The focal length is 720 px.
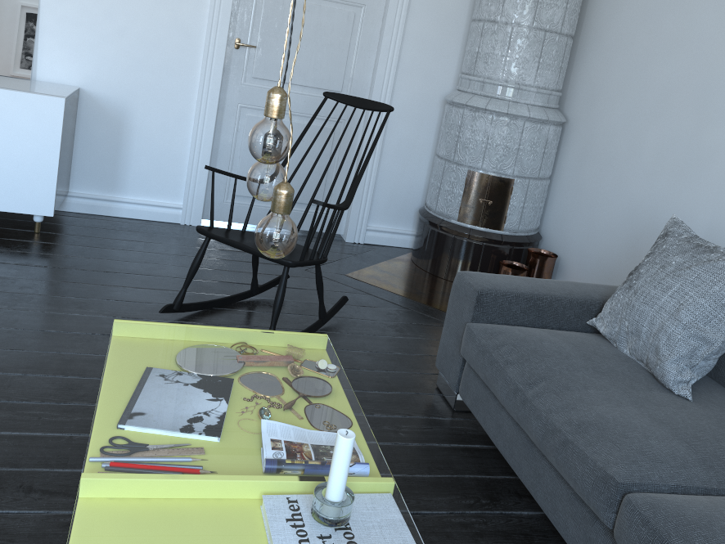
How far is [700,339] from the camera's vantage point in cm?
226

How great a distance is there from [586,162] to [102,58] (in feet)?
9.16

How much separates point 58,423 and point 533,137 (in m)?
2.86

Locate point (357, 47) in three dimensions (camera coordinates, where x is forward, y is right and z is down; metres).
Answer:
(4.34, -0.03, -1.38)

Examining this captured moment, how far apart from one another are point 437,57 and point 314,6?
2.74ft

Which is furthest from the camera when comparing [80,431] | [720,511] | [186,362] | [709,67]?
[186,362]

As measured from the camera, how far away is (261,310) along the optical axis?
3312 mm

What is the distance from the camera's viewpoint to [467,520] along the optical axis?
6.98 feet

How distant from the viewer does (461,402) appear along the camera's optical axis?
280 centimetres

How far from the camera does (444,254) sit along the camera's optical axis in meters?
4.24

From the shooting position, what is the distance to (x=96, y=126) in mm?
4082

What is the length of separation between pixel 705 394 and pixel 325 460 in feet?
30.0

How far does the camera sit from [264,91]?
4.29 metres

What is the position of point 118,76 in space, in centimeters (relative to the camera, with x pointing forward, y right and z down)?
(402, -140, -111)

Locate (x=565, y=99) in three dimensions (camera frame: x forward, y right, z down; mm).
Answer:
(4252, 1220, -1035)

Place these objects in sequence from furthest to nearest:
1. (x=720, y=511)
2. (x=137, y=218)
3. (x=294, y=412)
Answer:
(x=294, y=412) → (x=137, y=218) → (x=720, y=511)

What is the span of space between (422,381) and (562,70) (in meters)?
2.15

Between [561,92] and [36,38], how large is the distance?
3.05 m

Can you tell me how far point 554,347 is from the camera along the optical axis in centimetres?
242

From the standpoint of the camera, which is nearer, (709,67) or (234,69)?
(709,67)

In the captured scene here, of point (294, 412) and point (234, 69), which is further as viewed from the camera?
point (294, 412)

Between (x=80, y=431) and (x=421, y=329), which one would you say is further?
(x=421, y=329)

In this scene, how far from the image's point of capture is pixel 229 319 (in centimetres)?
315
